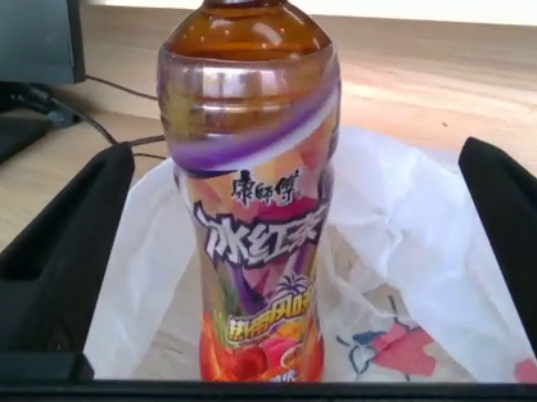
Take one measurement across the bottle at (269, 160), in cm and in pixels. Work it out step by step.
True size ≈ 5.3 cm
Opposite edges: (174, 160), (329, 160)
Size in the image = 329 - 174 = 155 px
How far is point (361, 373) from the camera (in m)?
0.230
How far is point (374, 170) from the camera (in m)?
0.276
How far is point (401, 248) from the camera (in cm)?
26.6
